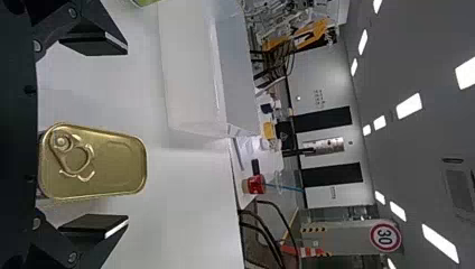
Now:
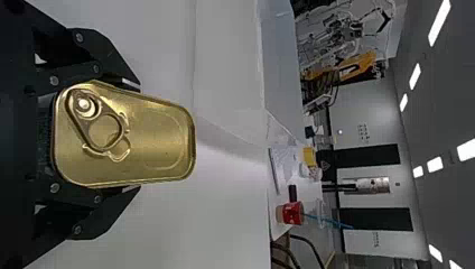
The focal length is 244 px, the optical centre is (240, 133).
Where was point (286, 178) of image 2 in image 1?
[248, 154]
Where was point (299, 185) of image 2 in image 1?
[261, 158]
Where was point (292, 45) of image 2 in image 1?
[245, 45]
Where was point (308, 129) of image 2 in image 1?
[266, 106]
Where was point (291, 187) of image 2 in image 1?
[254, 162]
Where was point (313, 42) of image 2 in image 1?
[268, 11]
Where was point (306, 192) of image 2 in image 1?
[268, 162]
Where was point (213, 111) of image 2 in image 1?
[184, 125]
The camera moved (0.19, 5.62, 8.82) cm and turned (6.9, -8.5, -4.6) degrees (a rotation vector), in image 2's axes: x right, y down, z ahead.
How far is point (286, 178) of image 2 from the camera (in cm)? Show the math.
Match in image 1: (248, 154)
Lens distortion: small
With the camera's turn undone = (248, 154) rotated by (-6.9, 8.5, 4.6) degrees = (282, 187)
Disparity in y = 187 - 178 = 9 px, too small to triangulate
Depth ≈ 100.4 cm
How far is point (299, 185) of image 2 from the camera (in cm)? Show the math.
Match in image 1: (261, 158)
Lens distortion: small
With the camera's turn undone = (261, 158) rotated by (-6.9, 8.5, 4.6) degrees = (296, 192)
Disparity in y = 192 - 185 = 7 px, too small to triangulate
Depth ≈ 123.3 cm
